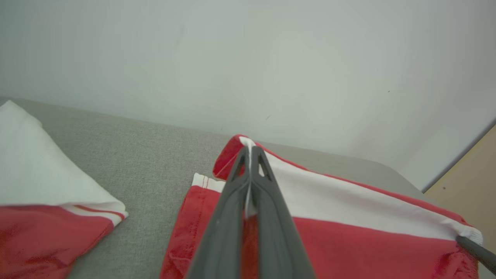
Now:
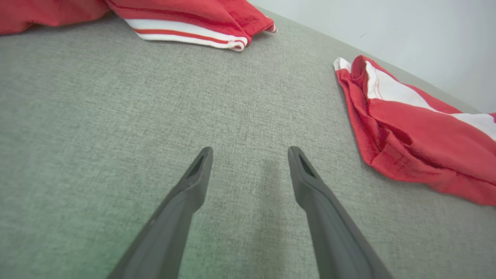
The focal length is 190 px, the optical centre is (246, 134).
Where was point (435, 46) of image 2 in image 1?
[329, 118]
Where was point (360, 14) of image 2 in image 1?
[259, 103]
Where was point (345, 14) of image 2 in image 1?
[246, 105]
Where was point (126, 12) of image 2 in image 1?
out of view
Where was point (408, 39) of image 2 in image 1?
[306, 117]
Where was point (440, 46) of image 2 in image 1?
[333, 117]
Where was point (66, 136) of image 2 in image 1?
out of view
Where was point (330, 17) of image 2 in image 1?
[232, 108]
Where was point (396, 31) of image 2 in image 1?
[294, 112]
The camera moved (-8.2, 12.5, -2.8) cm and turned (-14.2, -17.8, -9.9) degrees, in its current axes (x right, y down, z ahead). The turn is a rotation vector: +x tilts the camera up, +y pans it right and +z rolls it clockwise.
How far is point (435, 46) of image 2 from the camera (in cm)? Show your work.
In image 1: (329, 118)
Lens distortion: too large to triangulate
Depth ≈ 49.6 cm
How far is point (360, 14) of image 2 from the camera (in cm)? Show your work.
In image 1: (259, 103)
Lens distortion: too large to triangulate
Depth ≈ 46.3 cm
